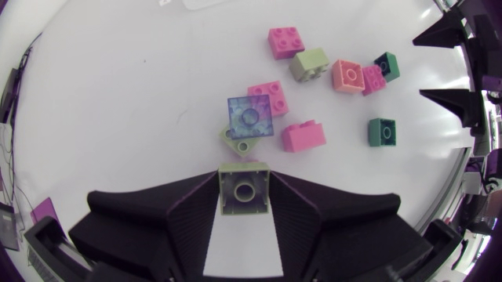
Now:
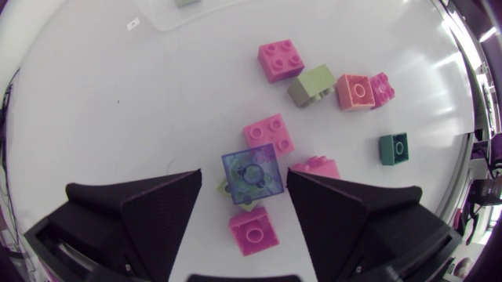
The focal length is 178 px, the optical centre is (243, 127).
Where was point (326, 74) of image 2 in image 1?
[321, 55]
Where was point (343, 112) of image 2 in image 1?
[336, 92]
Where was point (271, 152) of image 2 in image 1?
[267, 104]
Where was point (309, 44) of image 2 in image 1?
[313, 33]
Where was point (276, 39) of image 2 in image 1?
[284, 25]
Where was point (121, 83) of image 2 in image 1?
[149, 47]
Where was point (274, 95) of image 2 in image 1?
[277, 69]
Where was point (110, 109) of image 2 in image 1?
[136, 67]
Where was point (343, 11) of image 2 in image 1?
[349, 11]
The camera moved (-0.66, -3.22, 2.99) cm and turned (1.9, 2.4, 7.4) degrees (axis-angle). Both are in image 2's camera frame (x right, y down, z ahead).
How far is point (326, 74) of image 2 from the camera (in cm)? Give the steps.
Same point in image 1: (321, 55)
Lens distortion: too large to triangulate
Depth by eye ≈ 12.9 cm
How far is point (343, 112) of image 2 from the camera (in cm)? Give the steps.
Same point in image 1: (336, 92)
Lens distortion: too large to triangulate
Depth by eye ≈ 15.6 cm
